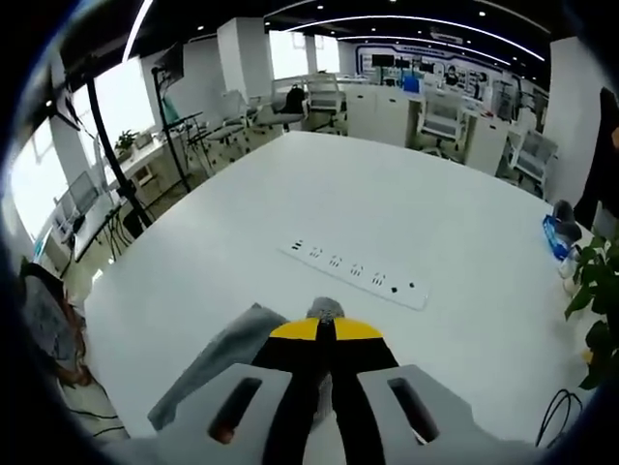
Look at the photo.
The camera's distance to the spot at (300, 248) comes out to 15.9 inches.
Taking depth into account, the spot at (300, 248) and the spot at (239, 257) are 5.1 inches apart.
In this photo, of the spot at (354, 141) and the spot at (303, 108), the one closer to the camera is the spot at (354, 141).
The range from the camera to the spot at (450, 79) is 140.4 inches.
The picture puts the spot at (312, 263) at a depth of 14.8 inches.
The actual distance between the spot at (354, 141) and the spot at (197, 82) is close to 178.7 inches.
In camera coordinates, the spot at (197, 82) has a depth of 119.2 inches.
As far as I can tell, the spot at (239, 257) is 15.7 inches from the camera.
